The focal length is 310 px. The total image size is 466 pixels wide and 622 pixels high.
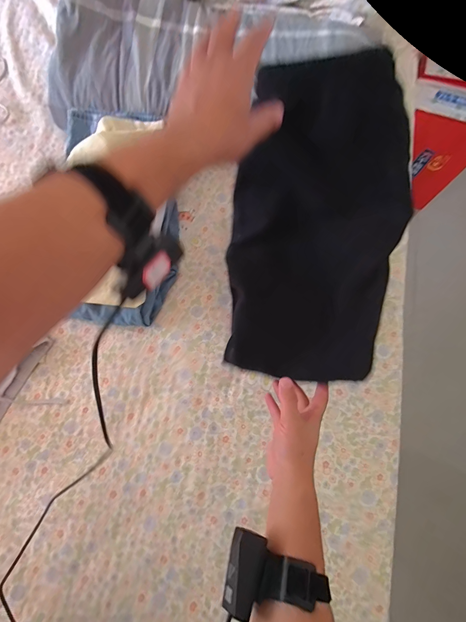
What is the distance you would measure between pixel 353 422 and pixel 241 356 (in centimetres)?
32.1

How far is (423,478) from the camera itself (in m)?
1.618

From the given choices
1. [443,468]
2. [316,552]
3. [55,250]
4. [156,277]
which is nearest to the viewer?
[55,250]

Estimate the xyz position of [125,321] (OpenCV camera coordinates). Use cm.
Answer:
(-22.9, 2.2, 65.5)

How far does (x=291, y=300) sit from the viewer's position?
47.1 cm

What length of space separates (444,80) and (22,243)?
1333 millimetres

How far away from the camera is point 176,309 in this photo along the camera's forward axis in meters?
0.691

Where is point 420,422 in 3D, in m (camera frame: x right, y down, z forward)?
(1.094, 0.650, 1.797)

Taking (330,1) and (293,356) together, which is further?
(330,1)

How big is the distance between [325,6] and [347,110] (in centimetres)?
53.5

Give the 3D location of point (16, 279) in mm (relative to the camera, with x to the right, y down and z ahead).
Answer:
(-120, -17, 171)

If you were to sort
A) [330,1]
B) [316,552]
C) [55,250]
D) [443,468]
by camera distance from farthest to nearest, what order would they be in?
[443,468], [330,1], [316,552], [55,250]

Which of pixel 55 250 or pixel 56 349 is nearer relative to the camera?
pixel 55 250

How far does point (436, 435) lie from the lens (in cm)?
168.5

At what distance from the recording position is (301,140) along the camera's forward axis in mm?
431

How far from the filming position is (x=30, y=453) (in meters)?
0.620

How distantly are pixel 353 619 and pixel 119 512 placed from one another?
0.462 m

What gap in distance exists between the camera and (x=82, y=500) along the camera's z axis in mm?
596

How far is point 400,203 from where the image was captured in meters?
0.413

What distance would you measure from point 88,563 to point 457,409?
184.2cm

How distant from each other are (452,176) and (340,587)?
1291mm

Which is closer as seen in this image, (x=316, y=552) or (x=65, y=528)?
(x=316, y=552)

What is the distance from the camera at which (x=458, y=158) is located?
1.049 meters
